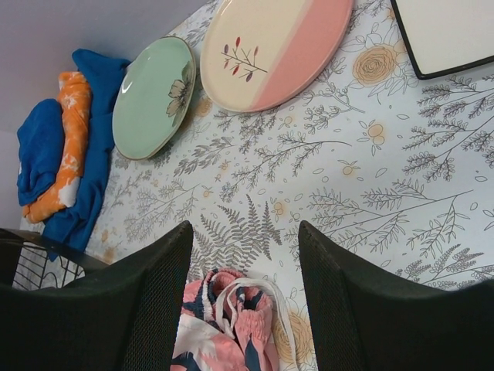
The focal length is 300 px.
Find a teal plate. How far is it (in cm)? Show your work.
Pixel: (155, 94)
Opposite edges: (130, 159), (177, 37)
Size in the image = √((177 - 130)² + (159 - 37)²) = 131 px
True size ≈ 19.6 cm
Distance from the camera = focal length · true size / size in the image = 300 · 19.6 / 131 = 44.9 cm
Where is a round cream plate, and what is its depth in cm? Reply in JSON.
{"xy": [266, 49], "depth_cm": 35.7}
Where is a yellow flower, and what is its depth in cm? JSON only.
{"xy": [374, 65], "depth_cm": 28.1}
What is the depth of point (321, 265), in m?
0.101
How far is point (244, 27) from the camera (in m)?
0.387
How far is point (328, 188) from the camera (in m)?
0.285
